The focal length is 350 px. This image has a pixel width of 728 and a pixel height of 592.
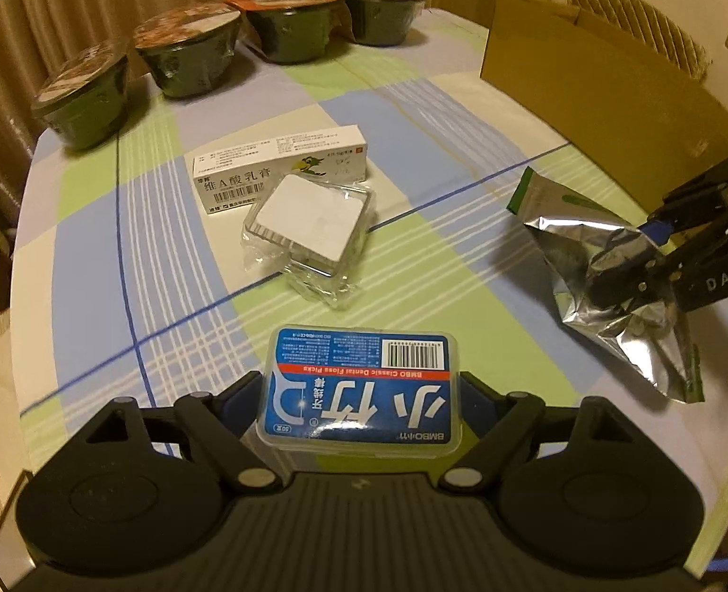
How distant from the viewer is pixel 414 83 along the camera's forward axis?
35.6cm

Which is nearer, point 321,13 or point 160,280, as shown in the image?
point 160,280

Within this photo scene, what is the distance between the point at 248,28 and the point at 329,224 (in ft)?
1.17

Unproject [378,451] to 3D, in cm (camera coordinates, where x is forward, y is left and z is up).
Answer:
(11.3, -0.5, -5.3)

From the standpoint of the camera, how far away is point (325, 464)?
15.7 centimetres

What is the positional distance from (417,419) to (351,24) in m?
0.51

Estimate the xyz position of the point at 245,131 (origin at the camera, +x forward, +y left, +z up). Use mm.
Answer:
(299, 113, 157)

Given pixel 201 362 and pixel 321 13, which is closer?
pixel 201 362

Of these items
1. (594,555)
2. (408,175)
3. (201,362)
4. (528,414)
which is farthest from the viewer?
(408,175)

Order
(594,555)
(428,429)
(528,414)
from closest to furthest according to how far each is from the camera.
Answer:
(594,555), (528,414), (428,429)

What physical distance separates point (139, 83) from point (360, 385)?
0.54m

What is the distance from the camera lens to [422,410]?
118mm

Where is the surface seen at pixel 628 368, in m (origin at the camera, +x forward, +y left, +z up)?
(0.188, -0.182, -0.049)

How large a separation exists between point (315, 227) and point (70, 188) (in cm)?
30.4

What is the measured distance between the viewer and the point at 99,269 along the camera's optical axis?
218mm

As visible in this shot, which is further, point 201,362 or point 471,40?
point 471,40

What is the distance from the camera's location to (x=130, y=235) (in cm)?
23.4

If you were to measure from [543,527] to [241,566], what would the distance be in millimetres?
49

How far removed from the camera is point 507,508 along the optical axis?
50 mm

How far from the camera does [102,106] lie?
264mm

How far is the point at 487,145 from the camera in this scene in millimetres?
297

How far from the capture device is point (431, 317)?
0.678ft

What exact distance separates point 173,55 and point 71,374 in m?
0.32
